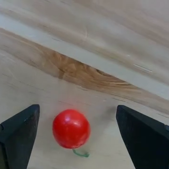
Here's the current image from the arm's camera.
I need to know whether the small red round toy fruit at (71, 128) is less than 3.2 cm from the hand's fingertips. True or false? true
